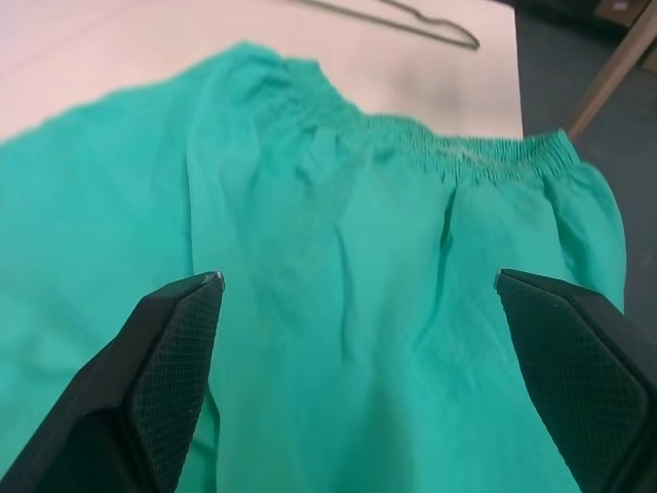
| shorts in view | yes |
